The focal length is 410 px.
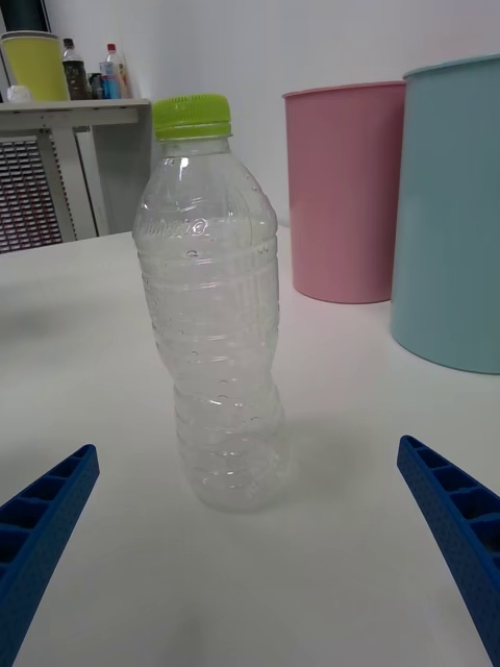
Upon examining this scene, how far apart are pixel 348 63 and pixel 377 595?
0.696 metres

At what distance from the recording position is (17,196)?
120.31 inches

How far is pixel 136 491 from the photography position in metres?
0.245

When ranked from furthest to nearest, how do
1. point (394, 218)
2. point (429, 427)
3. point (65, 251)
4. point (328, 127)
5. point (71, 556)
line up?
point (65, 251) > point (394, 218) > point (328, 127) > point (429, 427) > point (71, 556)

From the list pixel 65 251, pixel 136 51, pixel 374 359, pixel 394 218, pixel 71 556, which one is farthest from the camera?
pixel 136 51

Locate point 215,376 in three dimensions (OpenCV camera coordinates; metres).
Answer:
(-0.014, 0.018, 0.186)

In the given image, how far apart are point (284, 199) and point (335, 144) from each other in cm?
46.8

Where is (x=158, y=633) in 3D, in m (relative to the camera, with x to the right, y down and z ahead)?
(-0.037, 0.126, 0.172)

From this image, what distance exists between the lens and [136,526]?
0.222 meters

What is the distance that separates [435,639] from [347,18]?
73.8cm

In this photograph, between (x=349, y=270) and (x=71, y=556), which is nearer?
(x=71, y=556)

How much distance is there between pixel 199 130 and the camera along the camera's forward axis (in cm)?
15.2

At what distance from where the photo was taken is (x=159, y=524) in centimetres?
22.2

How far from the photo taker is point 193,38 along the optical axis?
103.5cm

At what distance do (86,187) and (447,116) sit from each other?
3444 millimetres

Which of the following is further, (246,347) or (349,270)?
(349,270)

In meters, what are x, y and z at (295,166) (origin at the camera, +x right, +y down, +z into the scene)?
(0.054, -0.187, 0.447)

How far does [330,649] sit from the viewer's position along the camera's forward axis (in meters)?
0.162

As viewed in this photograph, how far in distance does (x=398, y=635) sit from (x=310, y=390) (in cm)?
18.1

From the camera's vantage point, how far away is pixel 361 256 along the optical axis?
1.468 ft

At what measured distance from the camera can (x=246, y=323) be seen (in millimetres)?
178

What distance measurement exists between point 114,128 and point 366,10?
1753 millimetres

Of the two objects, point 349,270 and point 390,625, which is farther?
point 349,270
